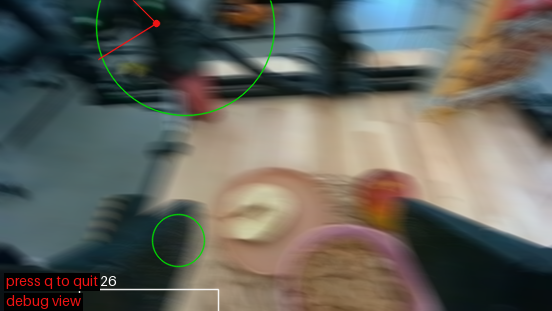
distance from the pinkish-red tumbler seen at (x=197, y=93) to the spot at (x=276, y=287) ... 42cm.
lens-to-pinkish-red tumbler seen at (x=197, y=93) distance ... 60cm.
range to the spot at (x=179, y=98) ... 64cm.
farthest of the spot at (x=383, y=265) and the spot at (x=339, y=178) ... The spot at (x=339, y=178).
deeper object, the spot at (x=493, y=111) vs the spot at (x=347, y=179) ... The spot at (x=493, y=111).
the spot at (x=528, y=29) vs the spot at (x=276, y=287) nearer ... The spot at (x=276, y=287).
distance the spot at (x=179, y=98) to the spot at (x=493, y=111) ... 69cm.
